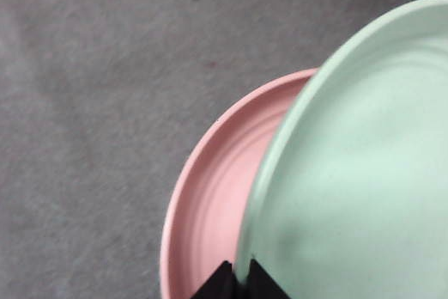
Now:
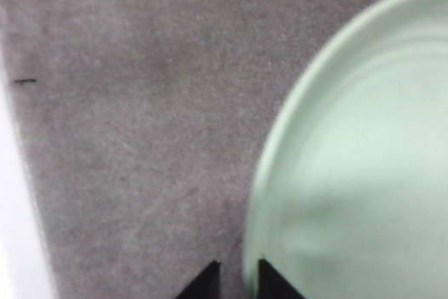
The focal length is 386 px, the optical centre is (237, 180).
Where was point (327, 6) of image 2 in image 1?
[220, 76]
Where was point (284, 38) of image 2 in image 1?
[187, 104]
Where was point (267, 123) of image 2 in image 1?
[178, 174]
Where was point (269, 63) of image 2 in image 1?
[176, 125]
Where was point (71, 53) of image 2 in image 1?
[2, 133]
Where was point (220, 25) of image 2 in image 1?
[131, 98]
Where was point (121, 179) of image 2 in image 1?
[52, 235]
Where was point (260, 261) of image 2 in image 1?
on the gripper
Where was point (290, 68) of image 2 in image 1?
[194, 128]
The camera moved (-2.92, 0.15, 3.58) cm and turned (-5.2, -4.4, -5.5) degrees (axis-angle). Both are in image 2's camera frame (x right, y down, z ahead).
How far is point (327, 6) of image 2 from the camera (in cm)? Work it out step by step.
Same point in image 1: (220, 76)
Lens distortion: small
With the camera's turn undone = (220, 76) rotated by (5.2, 4.4, 5.5) degrees = (262, 38)
Parallax in x = 262 - 327 = -65 px
Pixels from centre = 262 - 237 = 25 px
Depth = (focal length * move right - pixels from centre * move ahead) / parallax = (386 * (-2.92) - 25 * 3.58) / (-65) = (-1127.12 - 89.5) / (-65) = -1216.62 / (-65) = 18.7 cm
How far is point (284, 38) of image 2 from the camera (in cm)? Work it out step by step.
Same point in image 1: (187, 104)
Lens distortion: small
With the camera's turn undone = (187, 104) rotated by (5.2, 4.4, 5.5) degrees = (225, 64)
Parallax in x = 225 - 284 = -59 px
Pixels from centre = 225 - 237 = -12 px
Depth = (focal length * move right - pixels from centre * move ahead) / parallax = (386 * (-2.92) - (-12) * 3.58) / (-59) = (-1127.12 - (-42.96)) / (-59) = -1084.16 / (-59) = 18.4 cm
